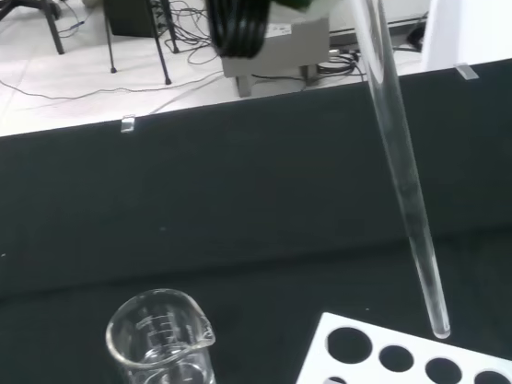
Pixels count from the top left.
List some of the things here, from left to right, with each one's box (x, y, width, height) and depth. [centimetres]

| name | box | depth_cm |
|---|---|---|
| glass beaker | [106, 289, 109, 95] | 44.4 |
| gray metal box | [222, 18, 108, 59] | 226.8 |

